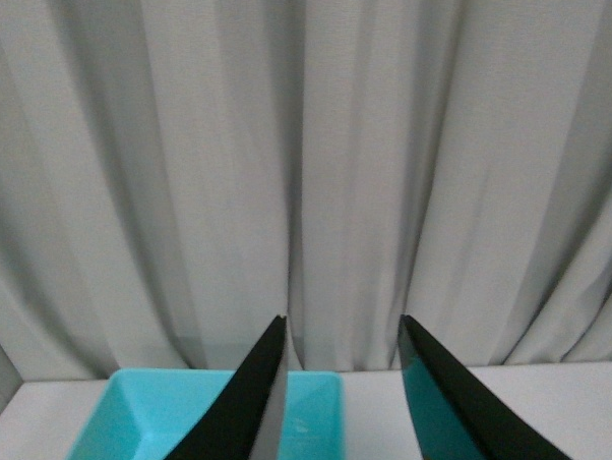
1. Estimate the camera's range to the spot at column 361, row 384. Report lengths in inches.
20.2 inches
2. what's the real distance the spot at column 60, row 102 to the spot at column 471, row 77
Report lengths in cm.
32.6 centimeters
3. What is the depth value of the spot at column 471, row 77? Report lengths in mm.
320 millimeters
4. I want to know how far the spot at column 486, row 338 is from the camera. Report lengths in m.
0.498 meters
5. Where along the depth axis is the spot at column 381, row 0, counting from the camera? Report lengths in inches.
11.3 inches
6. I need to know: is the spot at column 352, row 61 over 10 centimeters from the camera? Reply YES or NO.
YES
